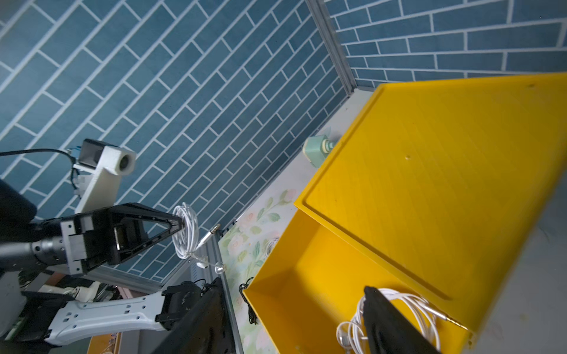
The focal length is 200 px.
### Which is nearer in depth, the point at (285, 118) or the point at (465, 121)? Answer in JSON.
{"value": "point at (465, 121)"}

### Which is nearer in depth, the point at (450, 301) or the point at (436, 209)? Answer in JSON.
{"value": "point at (450, 301)"}

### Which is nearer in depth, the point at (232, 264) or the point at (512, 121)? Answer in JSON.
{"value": "point at (512, 121)"}

